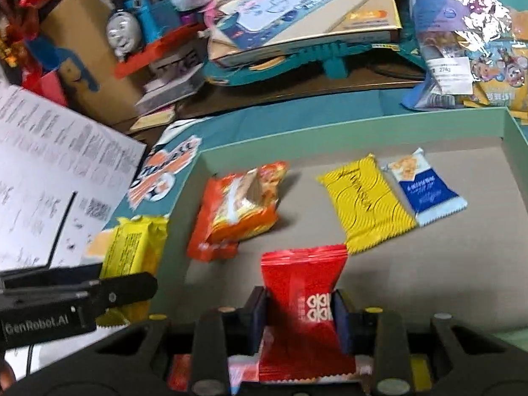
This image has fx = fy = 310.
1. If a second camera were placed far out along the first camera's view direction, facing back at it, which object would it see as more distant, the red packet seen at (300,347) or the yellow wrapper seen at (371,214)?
the red packet
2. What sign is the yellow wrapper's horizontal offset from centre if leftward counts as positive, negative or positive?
negative
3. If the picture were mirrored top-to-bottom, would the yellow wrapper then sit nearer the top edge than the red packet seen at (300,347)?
no
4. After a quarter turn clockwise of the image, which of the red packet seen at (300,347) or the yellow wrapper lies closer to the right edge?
the yellow wrapper
